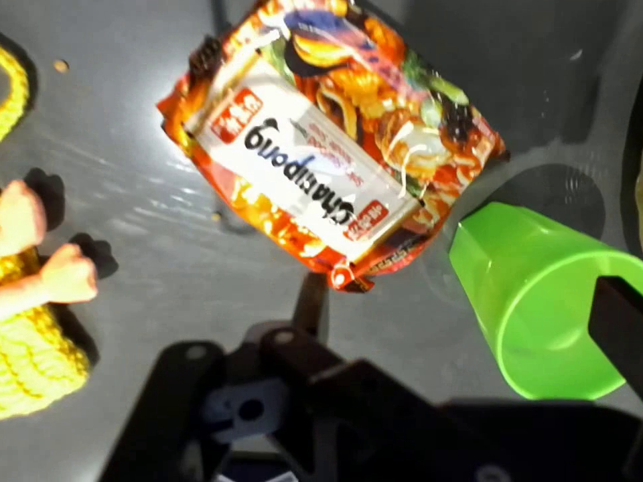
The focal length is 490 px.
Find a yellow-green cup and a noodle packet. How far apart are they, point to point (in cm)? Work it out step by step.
Yellow-green cup: pixel (530, 265), depth ~ 23.6 cm
Noodle packet: pixel (337, 142), depth ~ 26.0 cm
Difference in the image plane ~ 11.4 cm
Depth difference = 26.0 - 23.6 = 2.4 cm
Straight-line distance = sqrt(difference in the image plane**2 + depth difference**2) = sqrt(11.4**2 + 2.4**2) = 11.6 cm
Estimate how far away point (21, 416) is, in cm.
33.2
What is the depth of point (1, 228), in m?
0.262
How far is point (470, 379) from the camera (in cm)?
38.4
